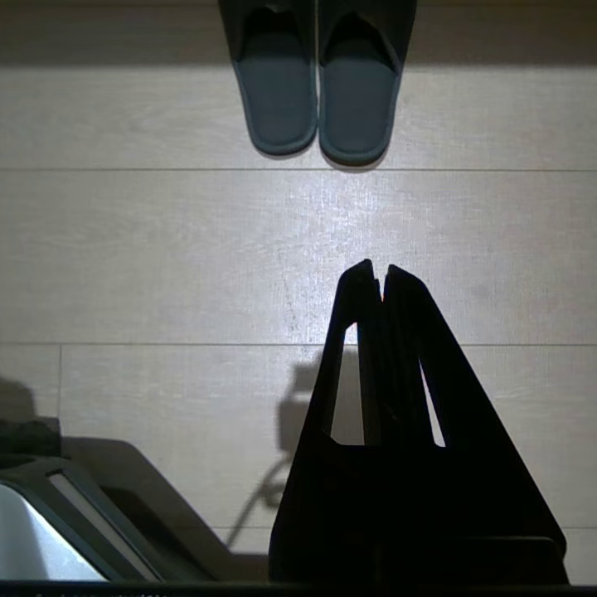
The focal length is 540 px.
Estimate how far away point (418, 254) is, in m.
0.601
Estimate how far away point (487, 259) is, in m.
0.601
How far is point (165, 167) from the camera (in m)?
0.607
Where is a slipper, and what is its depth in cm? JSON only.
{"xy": [268, 26], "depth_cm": 59.6}
